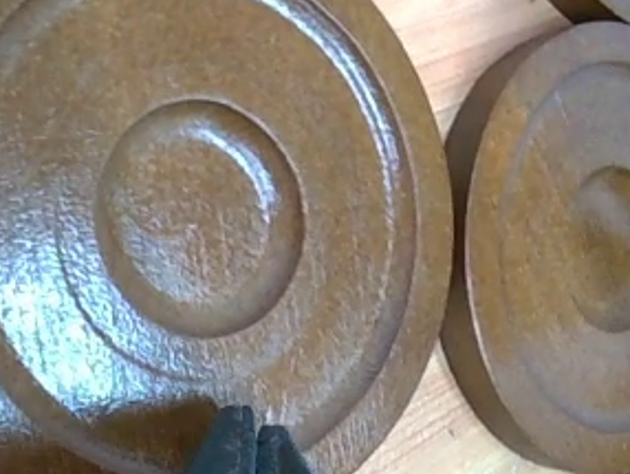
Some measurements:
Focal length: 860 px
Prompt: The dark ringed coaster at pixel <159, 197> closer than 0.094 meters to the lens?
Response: no

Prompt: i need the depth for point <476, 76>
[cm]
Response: 20.3 centimeters

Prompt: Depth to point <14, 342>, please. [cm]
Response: 12.8 centimeters

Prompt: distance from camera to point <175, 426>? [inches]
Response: 5.6 inches

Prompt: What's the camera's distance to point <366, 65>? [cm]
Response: 17.0 centimeters

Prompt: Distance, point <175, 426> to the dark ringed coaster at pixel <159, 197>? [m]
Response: 0.039 meters

